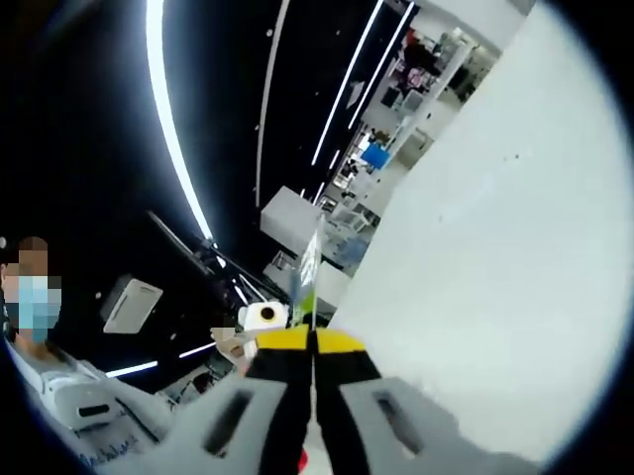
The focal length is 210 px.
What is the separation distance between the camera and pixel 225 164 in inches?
116.40

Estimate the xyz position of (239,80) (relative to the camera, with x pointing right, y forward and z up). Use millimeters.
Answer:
(-947, 1933, 1951)

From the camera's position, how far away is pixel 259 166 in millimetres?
3792

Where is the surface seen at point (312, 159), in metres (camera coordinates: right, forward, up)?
(-0.071, 5.658, 2.189)

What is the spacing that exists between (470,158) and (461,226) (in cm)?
21.2

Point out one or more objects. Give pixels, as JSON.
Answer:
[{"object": "slim green-printed sheet", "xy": [305, 272]}]

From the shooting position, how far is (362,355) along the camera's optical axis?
8.1 cm

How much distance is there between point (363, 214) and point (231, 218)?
8.860 feet

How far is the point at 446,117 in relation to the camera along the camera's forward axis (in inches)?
58.56

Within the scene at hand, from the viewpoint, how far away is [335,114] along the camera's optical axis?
4761mm

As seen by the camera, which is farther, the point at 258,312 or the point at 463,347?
the point at 258,312

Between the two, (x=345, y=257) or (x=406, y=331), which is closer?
(x=406, y=331)

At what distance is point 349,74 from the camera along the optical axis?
3745mm

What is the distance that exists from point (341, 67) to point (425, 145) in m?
2.479

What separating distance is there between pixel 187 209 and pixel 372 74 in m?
5.265

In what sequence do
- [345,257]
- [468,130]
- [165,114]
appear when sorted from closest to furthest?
1. [468,130]
2. [165,114]
3. [345,257]

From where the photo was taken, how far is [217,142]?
2479 mm

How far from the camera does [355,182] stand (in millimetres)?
3159
